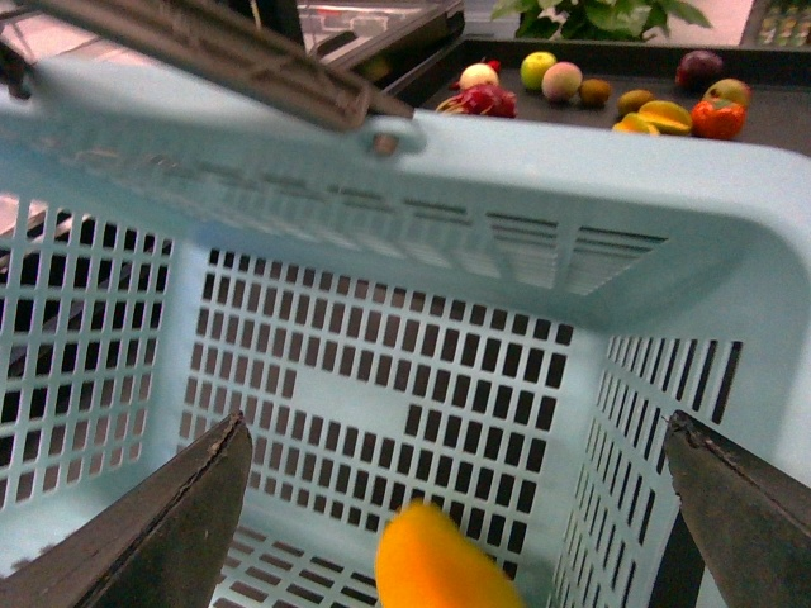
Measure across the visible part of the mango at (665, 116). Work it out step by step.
Actual span ~ 10.1 cm
Edges: (643, 105), (689, 128)
Span in pixels = sqrt((689 - 643)**2 + (128 - 105)**2) = 51 px
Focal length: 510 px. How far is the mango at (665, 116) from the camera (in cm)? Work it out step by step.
Depth = focal length * actual span / span in pixels = 510 * 10.1 / 51 = 101.0 cm
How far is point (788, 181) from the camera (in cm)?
11.7
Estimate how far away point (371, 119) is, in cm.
13.3
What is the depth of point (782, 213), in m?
0.117
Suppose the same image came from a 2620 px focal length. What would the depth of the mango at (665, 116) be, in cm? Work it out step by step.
Depth = focal length * actual span / span in pixels = 2620 * 10.1 / 51 = 518.9 cm
